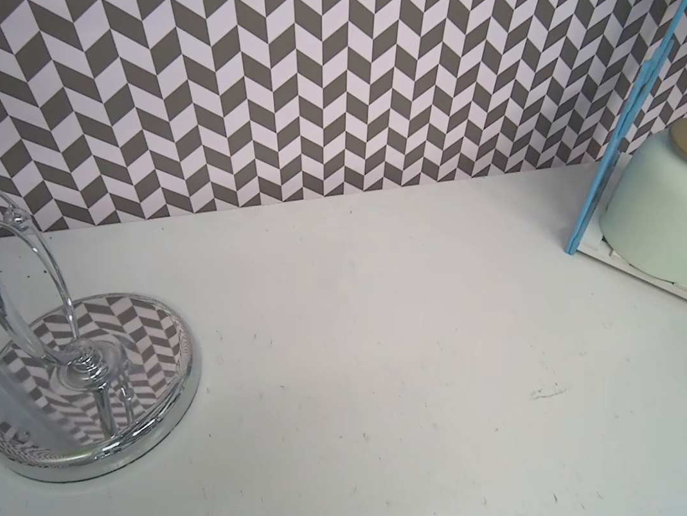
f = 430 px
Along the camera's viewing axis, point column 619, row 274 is 17.8 inches out.
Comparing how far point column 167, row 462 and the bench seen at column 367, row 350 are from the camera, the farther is the bench seen at column 367, row 350.
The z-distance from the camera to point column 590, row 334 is 15.6 inches.
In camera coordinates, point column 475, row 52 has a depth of 18.4 inches.
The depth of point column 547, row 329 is 15.7 inches.
